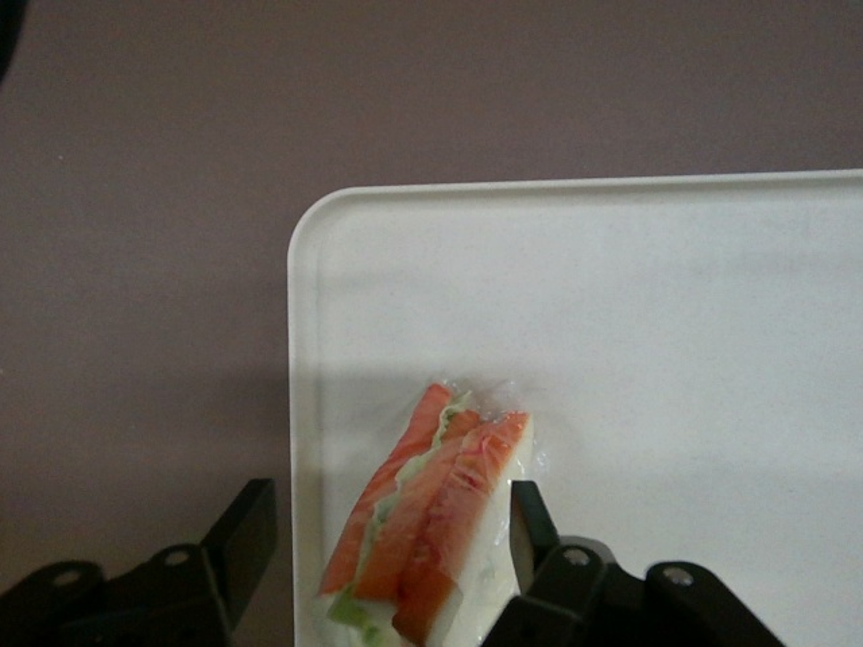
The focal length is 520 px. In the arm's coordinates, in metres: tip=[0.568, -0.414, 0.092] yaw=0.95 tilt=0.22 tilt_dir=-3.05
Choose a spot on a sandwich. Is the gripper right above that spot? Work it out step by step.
Sandwich: at (432, 518)
Where the gripper would land: (416, 468)
Gap right in the image ≈ 0.010 m
Gap up in the image ≈ -0.010 m
Image right, in the arm's axes = (cos(yaw), sin(yaw)) = (cos(0.95), sin(0.95)) = (0.582, 0.813)
Image up, in the arm's axes = (-sin(yaw), cos(yaw)) = (-0.813, 0.582)
Move = gap right × image right + gap up × image up = 0.010 × (0.582, 0.813) + (-0.010) × (-0.813, 0.582) = (0.014, 0.002) m
New position = tip + move = (0.568, -0.414) + (0.014, 0.002) = (0.582, -0.412) m
Length of the move = √(0.014² + 0.002²) = 0.014 m
Lined up (within 0.02 m)? 0.014 < 0.02, so yes
